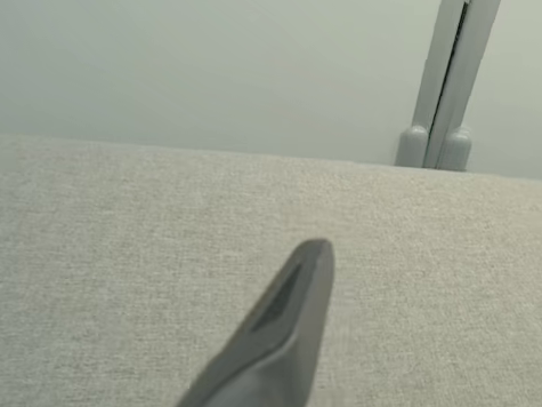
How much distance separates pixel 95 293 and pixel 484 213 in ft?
0.82

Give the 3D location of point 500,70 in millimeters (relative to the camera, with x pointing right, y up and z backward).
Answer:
(313, 188, -729)

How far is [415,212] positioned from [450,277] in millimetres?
70

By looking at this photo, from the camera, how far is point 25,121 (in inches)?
31.05

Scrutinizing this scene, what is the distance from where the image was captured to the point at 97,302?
286 mm

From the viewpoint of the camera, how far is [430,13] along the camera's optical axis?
2.259 ft

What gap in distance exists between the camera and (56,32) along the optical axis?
0.72 m

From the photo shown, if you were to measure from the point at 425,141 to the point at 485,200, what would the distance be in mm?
409

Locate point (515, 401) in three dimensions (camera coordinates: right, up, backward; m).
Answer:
(0.114, -0.095, -0.242)

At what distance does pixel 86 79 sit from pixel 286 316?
724 millimetres

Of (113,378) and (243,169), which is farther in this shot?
(243,169)

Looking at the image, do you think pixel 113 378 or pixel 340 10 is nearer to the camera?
pixel 113 378

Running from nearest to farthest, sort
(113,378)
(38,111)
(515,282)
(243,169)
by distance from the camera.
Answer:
(113,378) < (515,282) < (243,169) < (38,111)

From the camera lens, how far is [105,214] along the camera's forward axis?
343 millimetres

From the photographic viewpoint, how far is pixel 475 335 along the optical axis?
275 millimetres

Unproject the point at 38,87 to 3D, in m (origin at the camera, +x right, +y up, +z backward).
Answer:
(-0.269, 0.138, -0.764)

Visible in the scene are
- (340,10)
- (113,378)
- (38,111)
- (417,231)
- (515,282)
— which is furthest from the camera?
(38,111)

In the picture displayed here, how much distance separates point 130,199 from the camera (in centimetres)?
36.0

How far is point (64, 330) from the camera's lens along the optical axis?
0.888 feet

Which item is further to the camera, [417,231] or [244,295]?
[417,231]

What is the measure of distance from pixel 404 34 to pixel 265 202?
0.44 metres

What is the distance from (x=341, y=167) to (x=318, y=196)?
58mm

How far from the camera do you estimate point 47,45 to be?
0.73 meters
